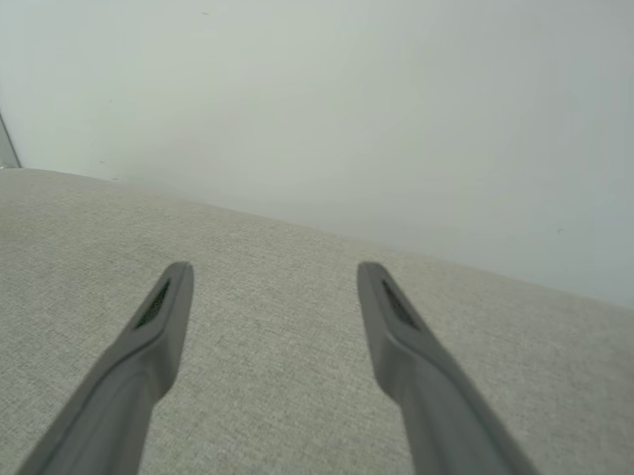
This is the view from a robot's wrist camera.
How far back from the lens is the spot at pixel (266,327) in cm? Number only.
23.4
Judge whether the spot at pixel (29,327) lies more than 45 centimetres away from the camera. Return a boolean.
False
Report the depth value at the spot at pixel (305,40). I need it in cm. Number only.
45.4
